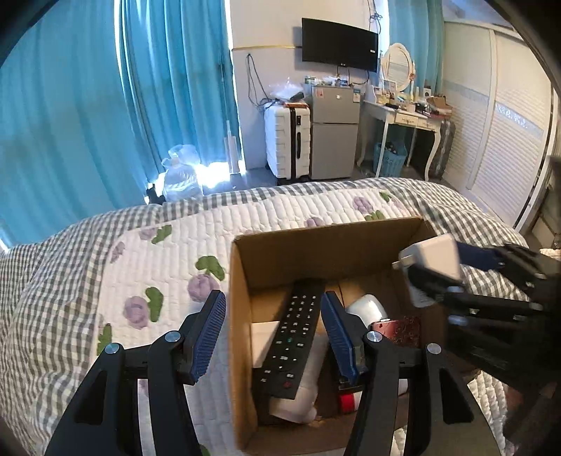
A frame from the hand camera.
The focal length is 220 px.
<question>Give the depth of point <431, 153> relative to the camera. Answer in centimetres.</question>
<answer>158 cm</answer>
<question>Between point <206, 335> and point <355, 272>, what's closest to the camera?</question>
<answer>Point <206, 335></answer>
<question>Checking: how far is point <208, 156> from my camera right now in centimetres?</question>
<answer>188 cm</answer>
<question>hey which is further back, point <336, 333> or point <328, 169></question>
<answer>Point <328, 169></answer>
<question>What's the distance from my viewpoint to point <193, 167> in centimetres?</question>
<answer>130 cm</answer>
